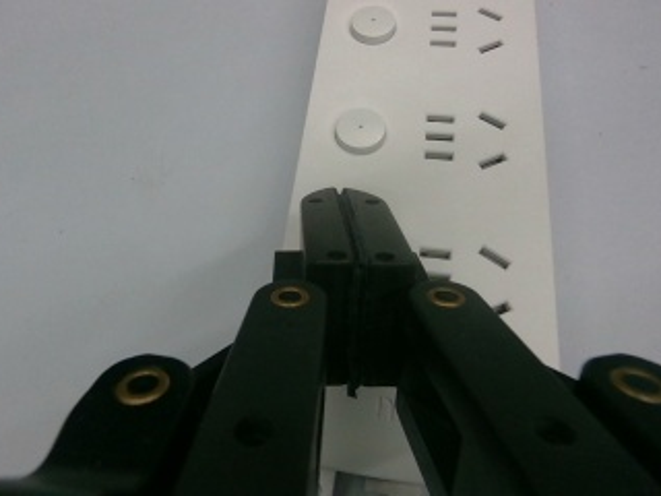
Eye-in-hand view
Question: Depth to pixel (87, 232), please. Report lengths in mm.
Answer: 159 millimetres.

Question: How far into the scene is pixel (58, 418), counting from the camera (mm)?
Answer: 133 millimetres.

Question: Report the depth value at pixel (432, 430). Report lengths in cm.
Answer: 7.0 centimetres.

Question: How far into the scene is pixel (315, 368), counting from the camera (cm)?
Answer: 6.0 centimetres.

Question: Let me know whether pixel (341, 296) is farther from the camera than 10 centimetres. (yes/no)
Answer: No.

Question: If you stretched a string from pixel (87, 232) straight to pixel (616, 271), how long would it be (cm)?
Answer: 17.9 centimetres.

